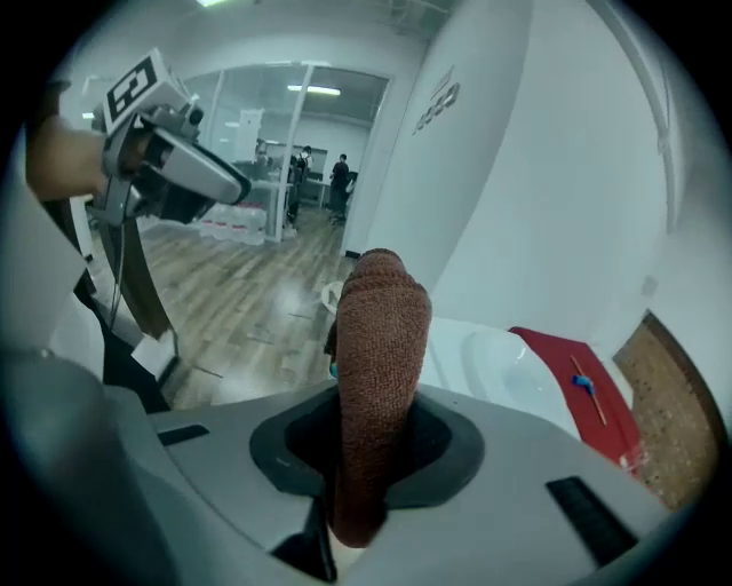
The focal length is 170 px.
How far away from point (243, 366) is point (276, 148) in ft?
7.685

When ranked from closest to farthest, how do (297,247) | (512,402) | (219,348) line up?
(512,402), (219,348), (297,247)

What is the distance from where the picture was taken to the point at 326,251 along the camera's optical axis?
93.12 inches

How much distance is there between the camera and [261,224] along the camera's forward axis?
74.10 inches

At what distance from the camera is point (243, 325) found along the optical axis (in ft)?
3.387

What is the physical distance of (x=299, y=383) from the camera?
0.867 meters

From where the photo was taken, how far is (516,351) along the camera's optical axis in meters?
0.192

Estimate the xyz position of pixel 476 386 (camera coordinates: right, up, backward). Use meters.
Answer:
(0.107, -0.092, -0.145)

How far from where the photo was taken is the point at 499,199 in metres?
0.282

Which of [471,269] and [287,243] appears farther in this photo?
[287,243]

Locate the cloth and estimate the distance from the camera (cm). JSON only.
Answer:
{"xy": [378, 333], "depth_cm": 7.5}

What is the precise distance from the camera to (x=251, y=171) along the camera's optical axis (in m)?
1.670

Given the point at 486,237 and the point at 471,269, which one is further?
the point at 471,269

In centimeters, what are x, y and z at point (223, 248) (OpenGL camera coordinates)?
(-177.0, 55.5, -170.2)

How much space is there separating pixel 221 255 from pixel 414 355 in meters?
2.321

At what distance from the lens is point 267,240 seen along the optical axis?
7.060ft

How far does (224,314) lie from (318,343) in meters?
0.741

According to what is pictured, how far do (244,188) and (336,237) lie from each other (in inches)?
118.37
